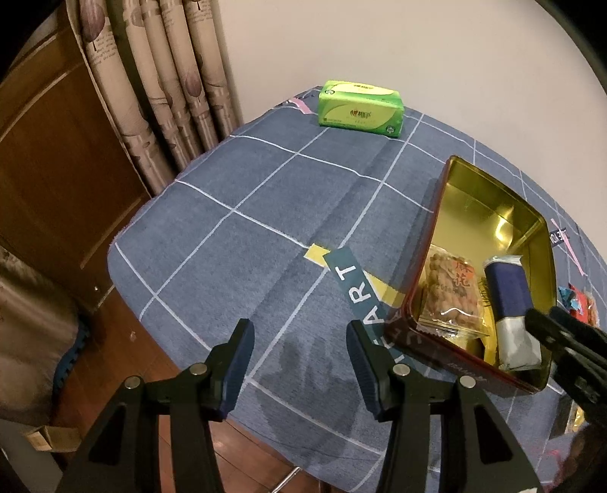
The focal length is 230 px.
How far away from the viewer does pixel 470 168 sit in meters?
0.220

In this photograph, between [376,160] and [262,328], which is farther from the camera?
[376,160]

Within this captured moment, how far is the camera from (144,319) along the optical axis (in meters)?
0.187

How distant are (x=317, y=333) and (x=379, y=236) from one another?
4.49 inches

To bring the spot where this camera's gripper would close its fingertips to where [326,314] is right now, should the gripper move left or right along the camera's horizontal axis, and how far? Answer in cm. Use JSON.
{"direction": "right", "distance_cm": 2.3}

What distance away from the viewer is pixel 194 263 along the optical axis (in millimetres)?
216

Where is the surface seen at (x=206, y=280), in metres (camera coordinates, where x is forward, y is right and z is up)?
(0.206, -0.087, -0.018)

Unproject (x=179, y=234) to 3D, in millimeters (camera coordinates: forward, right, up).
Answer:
(236, -135, 31)

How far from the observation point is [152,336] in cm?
18.1

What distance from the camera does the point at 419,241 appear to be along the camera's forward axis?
21.8 cm

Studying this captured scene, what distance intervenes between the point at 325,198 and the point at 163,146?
631 mm

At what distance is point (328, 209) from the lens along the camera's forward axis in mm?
240

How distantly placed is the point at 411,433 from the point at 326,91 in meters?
0.393

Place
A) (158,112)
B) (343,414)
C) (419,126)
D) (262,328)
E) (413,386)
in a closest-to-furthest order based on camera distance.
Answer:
(413,386) → (343,414) → (262,328) → (419,126) → (158,112)

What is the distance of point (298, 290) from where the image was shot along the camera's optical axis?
0.197 m

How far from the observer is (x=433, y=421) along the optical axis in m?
0.135

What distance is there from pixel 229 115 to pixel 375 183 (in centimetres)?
67.7

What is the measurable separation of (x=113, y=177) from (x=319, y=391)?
0.780 metres

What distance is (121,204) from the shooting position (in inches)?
24.47

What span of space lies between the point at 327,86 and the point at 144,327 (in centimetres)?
41.6

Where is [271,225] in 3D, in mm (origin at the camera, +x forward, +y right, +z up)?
(234, -28, 36)

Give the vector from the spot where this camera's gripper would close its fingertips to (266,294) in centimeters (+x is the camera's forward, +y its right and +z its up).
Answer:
(6.6, -2.8, 0.6)

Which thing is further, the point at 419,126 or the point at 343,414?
the point at 419,126

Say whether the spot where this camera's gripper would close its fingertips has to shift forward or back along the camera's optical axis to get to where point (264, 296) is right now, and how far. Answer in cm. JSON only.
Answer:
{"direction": "forward", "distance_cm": 6.5}

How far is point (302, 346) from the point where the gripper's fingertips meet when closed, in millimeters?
53

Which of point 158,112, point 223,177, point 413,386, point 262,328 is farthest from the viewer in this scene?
point 158,112
